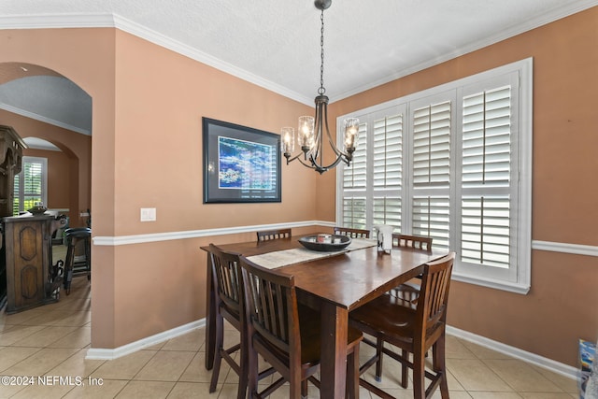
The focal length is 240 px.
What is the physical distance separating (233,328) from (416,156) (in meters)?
2.65

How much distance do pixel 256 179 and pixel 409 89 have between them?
2045mm

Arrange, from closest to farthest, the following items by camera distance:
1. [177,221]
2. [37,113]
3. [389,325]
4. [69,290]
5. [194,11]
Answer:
1. [389,325]
2. [194,11]
3. [177,221]
4. [69,290]
5. [37,113]

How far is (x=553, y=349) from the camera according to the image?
6.07 feet

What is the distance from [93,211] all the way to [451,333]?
3.42 m

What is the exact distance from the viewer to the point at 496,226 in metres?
2.09

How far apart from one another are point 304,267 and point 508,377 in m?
1.81

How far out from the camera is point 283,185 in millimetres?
3270

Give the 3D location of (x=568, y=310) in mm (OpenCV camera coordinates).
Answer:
(2022, 834, 1800)

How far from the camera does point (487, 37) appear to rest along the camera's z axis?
2.16 metres

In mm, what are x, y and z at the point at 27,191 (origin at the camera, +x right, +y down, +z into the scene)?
(-6767, -210, 5980)

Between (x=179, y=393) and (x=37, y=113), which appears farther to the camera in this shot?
(x=37, y=113)

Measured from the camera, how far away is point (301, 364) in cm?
109

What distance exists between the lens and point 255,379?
130cm

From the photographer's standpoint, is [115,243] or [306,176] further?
[306,176]

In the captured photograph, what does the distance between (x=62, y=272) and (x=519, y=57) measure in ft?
18.2

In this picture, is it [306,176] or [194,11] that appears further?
[306,176]

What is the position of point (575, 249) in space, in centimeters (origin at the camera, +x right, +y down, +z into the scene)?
(204, 37, 178)

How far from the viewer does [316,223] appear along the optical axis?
3693 mm

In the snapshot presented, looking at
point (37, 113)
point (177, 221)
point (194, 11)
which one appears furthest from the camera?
point (37, 113)

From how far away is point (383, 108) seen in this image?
2.88 meters

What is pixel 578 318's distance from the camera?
1761 millimetres

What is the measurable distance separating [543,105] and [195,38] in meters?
3.02
